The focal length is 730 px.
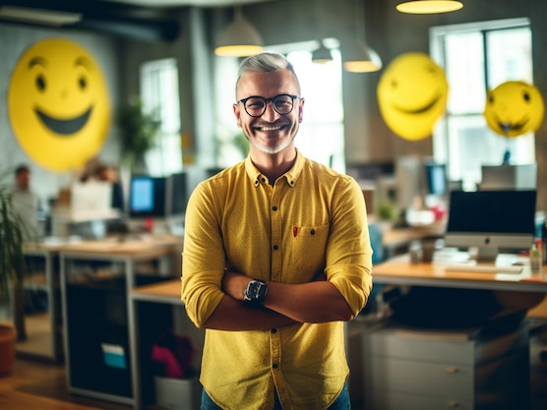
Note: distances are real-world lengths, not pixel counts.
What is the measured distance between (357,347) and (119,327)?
5.01 ft

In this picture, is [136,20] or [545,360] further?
[136,20]

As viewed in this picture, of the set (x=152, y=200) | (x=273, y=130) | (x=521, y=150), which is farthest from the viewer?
(x=521, y=150)

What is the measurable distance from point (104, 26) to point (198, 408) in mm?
7008

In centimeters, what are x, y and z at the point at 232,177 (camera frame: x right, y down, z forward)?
(-11, -7, 197)

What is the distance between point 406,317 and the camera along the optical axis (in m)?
3.96

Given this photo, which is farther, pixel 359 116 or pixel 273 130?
pixel 359 116

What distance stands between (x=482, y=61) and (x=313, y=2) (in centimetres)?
256

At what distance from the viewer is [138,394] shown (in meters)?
4.35

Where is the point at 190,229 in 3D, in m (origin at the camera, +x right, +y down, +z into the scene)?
(-0.22, 0.06, 1.92)

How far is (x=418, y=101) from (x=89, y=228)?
366 centimetres

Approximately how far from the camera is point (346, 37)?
33.2 ft

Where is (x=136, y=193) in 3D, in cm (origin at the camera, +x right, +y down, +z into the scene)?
(-120, -10, 637)

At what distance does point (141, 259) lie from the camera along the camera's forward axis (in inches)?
195

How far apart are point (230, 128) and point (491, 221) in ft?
24.6

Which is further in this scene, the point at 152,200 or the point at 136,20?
the point at 136,20

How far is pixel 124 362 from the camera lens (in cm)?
455

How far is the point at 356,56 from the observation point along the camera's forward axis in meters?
6.78

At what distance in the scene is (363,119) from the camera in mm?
10173

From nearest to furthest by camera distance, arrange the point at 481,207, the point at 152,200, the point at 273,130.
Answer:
1. the point at 273,130
2. the point at 481,207
3. the point at 152,200

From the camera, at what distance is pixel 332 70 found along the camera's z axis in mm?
10568

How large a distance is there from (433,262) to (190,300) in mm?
2647

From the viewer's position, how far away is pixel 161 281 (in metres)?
5.12
